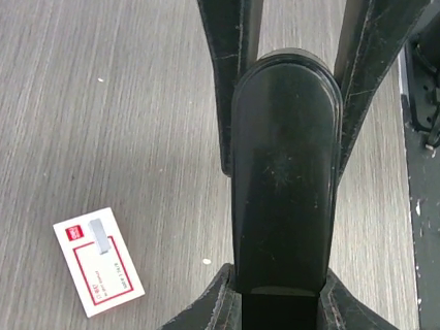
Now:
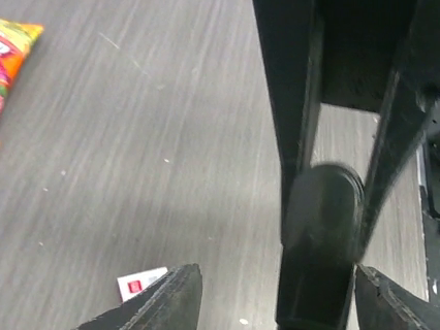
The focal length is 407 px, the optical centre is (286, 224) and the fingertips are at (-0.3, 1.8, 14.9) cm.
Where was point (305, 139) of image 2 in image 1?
[247, 22]
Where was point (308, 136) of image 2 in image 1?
[251, 16]
